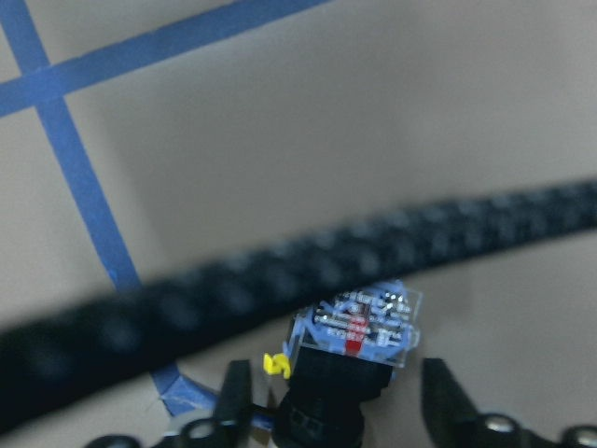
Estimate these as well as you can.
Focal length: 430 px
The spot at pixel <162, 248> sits 15 centimeters from the camera.
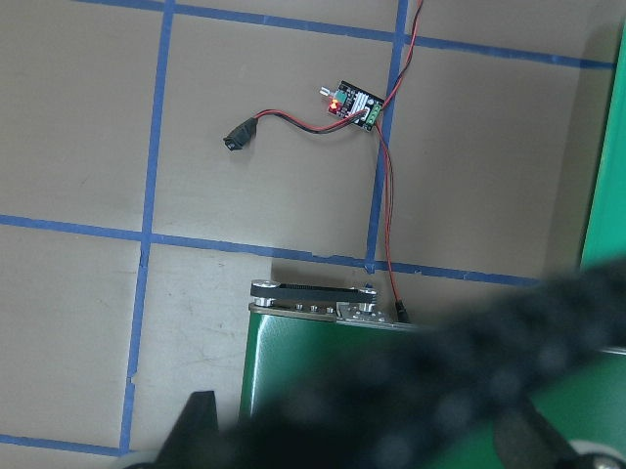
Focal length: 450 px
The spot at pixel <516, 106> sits 48 centimeters from the camera.
